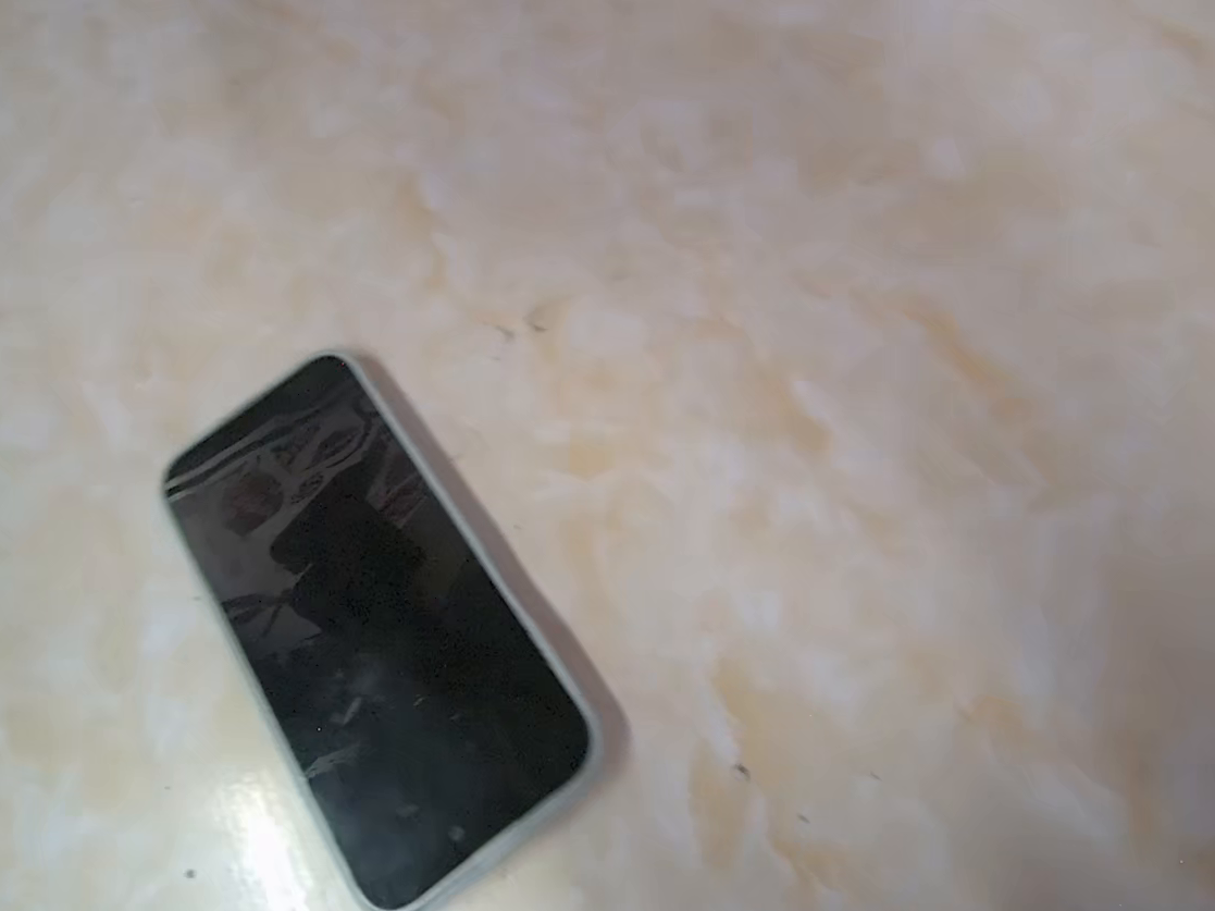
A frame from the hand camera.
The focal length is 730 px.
> Does the phone fit in 10 centimeters of space side to side?
Yes.
> Please, the length of the phone? (in cm) Leave out the unit.
14.8
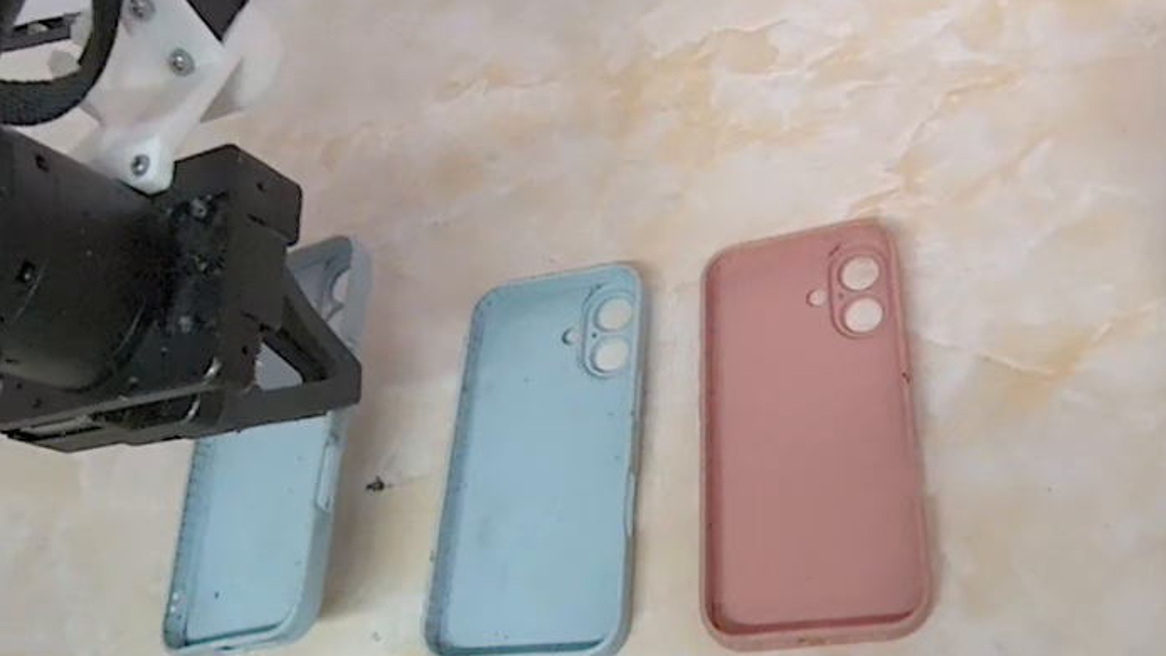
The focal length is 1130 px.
> Does the phone case at (808, 380) fit in 4 centimeters of space side to side?
No.
> Please, the length of the phone case at (808, 380)? (in cm) Leave out the unit.
15.2
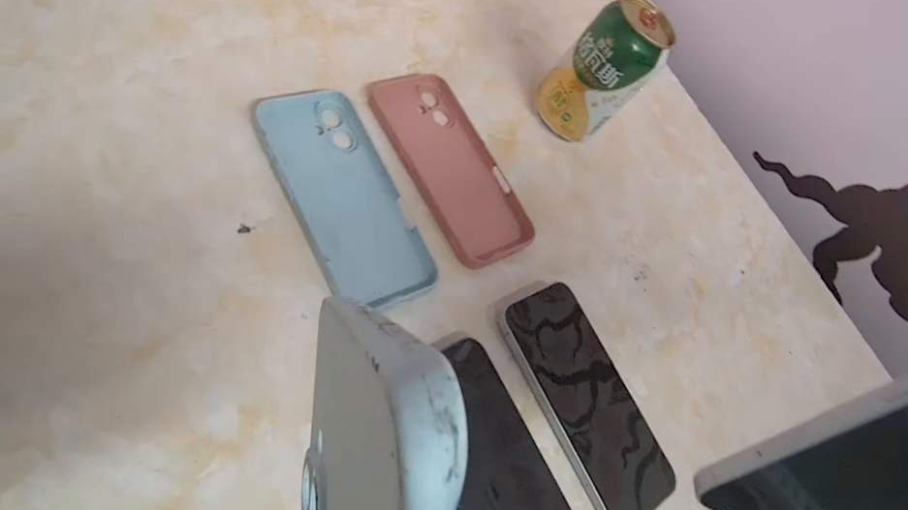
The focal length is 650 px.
> Does the can fit in 3 centimeters of space side to side?
No.
